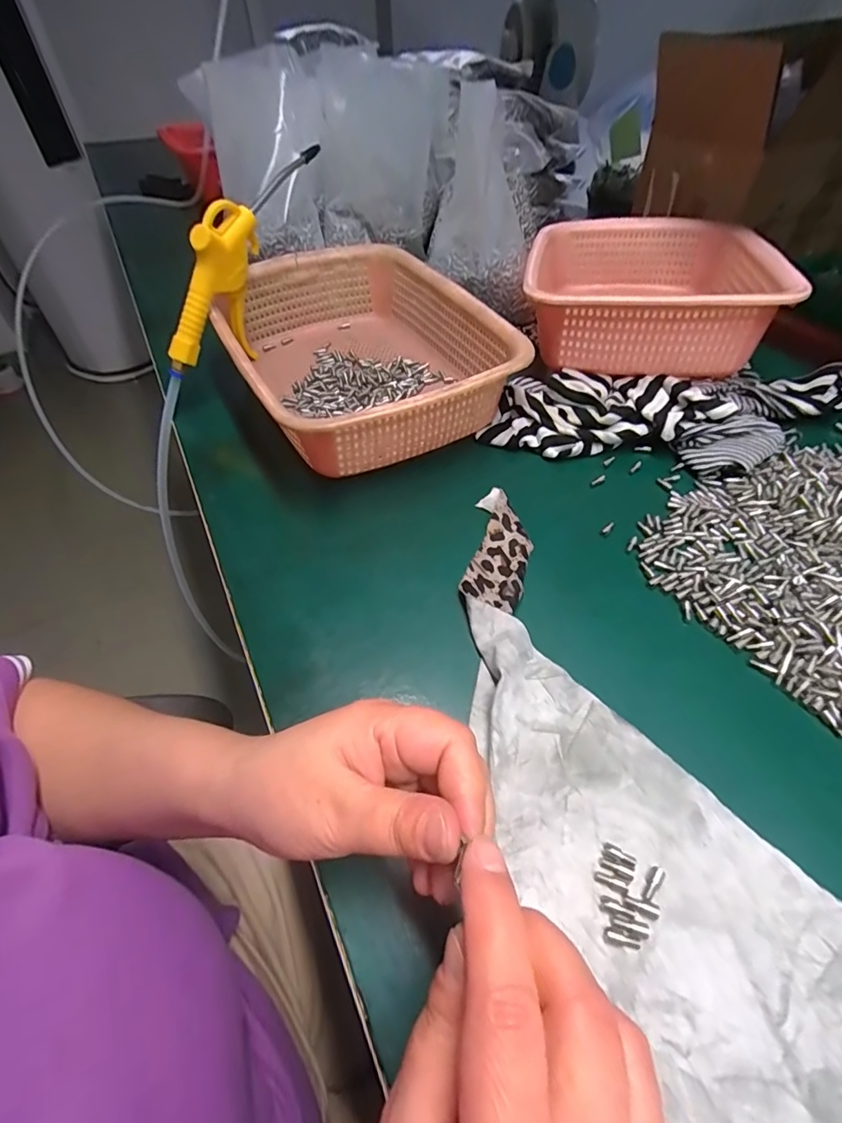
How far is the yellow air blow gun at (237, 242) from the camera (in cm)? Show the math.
Opposite edges: (317, 144), (250, 359)
True span ≈ 20.2 cm
Span in pixels = √((317 - 250)² + (359 - 144)²) = 225 px
Focal length ≈ 490 px
Depth = focal length · true span / span in pixels = 490 · 20.2 / 225 = 44.0 cm
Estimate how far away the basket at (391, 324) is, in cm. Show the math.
Opposite edges: (289, 254), (436, 450)
True span ≈ 22.7 cm
Span in pixels = √((436 - 289)² + (450 - 254)²) = 245 px
Depth = focal length · true span / span in pixels = 490 · 22.7 / 245 = 45.4 cm
